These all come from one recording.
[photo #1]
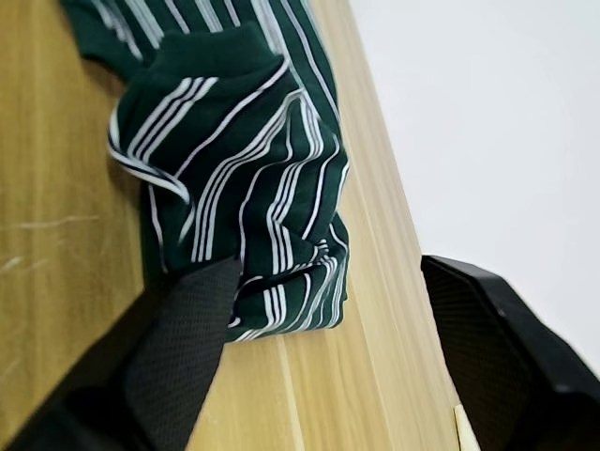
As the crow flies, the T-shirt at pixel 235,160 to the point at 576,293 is 705 mm.
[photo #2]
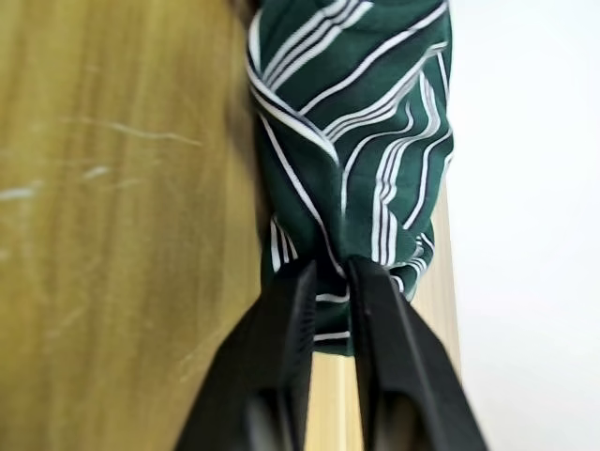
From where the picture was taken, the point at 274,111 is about 99 mm away.
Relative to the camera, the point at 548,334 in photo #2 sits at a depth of 571 mm.
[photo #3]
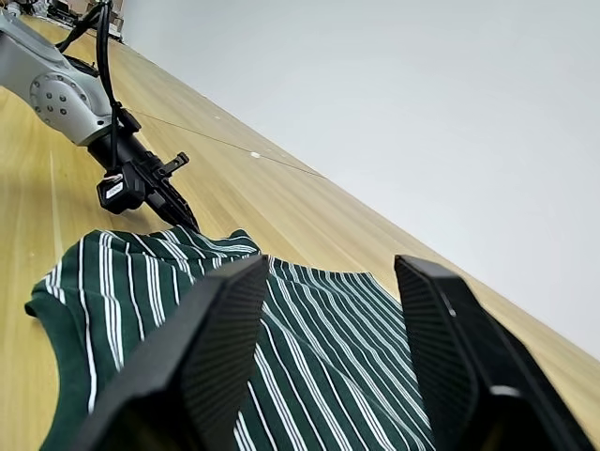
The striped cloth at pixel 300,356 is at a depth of 252 mm.
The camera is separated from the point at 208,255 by 323 mm.
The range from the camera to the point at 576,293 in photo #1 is 543 mm.
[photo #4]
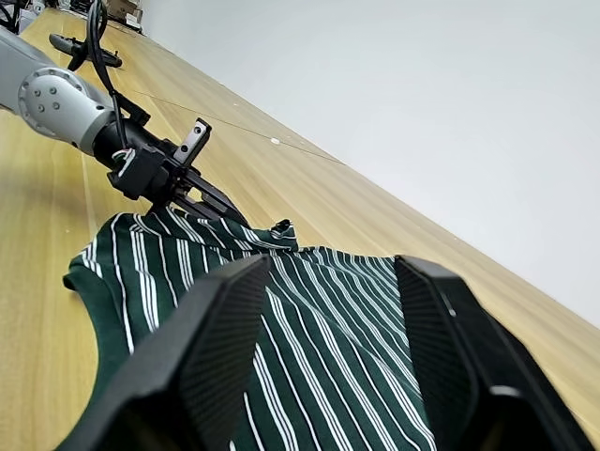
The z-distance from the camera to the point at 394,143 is 831 mm.
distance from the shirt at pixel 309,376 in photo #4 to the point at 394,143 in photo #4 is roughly 765 mm
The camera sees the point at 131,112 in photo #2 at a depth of 84 mm.
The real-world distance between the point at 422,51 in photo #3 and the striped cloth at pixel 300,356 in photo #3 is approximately 840 mm.
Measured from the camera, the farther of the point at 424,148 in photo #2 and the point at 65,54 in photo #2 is the point at 424,148 in photo #2.
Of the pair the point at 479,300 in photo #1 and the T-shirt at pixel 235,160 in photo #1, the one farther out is the T-shirt at pixel 235,160 in photo #1.
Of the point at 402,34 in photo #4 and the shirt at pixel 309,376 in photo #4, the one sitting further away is the point at 402,34 in photo #4.
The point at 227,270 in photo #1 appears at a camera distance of 88 mm.
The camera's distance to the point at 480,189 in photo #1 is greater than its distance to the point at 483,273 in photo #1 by 545 mm.
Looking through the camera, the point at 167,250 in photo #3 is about 294 mm away.
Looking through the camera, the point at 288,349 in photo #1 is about 195 mm away.
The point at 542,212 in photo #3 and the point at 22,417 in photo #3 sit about 863 mm from each other.
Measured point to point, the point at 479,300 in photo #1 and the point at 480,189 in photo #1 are 657 mm apart.
